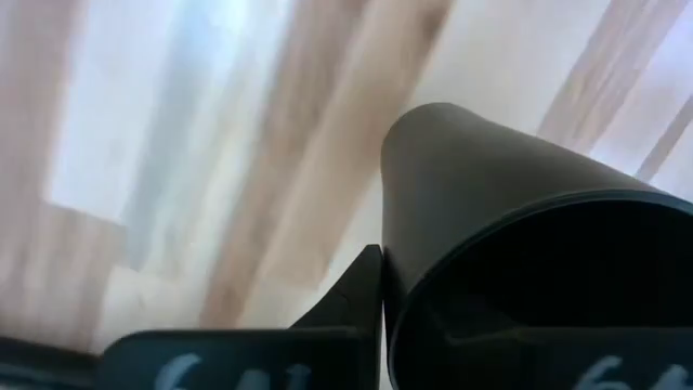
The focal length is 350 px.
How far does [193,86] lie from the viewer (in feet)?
0.631

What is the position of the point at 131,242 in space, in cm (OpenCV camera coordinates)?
(-13.6, 2.7, 21.7)

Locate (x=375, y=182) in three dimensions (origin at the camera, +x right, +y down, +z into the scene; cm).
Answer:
(1.6, -1.0, 22.4)

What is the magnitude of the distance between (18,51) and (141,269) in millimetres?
133

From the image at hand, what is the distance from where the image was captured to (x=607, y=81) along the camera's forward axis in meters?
0.221

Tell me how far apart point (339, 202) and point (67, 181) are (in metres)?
0.158

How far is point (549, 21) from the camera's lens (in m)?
0.203

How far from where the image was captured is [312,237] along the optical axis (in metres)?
0.231

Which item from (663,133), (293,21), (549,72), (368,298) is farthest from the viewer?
(663,133)

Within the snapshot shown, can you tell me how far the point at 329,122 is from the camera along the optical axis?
0.209 meters

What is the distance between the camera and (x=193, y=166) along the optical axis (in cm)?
20.6

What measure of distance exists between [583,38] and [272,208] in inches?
8.51

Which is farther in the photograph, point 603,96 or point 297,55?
point 603,96

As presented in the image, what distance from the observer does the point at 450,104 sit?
0.705 feet

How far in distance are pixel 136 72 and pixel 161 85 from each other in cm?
1.4

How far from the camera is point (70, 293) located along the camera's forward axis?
222mm

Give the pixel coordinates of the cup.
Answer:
[520,283]

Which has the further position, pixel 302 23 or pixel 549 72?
pixel 549 72
